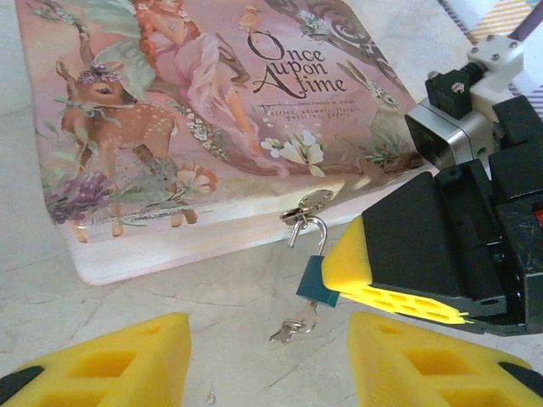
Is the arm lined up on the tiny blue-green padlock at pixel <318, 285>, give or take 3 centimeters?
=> Nope.
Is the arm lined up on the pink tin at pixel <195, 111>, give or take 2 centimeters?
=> Nope.
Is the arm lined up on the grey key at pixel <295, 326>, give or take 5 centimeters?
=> Nope.
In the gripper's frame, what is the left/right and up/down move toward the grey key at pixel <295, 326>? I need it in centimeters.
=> Right: 1.8 centimeters, down: 9.5 centimeters.
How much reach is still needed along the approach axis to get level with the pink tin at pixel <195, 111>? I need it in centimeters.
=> 10.5 centimeters.
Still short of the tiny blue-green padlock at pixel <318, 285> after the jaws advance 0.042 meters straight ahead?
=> Yep.
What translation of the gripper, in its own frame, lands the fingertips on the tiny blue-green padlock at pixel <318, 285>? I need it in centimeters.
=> Right: 2.6 centimeters, down: 4.1 centimeters, forward: 6.9 centimeters.
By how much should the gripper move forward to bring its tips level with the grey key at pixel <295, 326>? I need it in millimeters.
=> 92 millimeters.
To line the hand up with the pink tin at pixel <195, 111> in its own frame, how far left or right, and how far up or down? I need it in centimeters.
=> Left: 3.7 centimeters, up: 4.1 centimeters.
